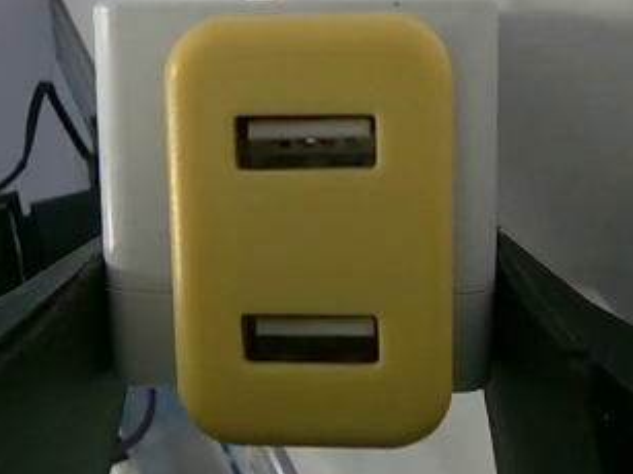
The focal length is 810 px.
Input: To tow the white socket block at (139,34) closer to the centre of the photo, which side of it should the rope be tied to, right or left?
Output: right
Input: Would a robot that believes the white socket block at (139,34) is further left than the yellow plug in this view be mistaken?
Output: no
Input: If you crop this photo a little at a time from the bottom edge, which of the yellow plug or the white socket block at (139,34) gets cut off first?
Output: the yellow plug
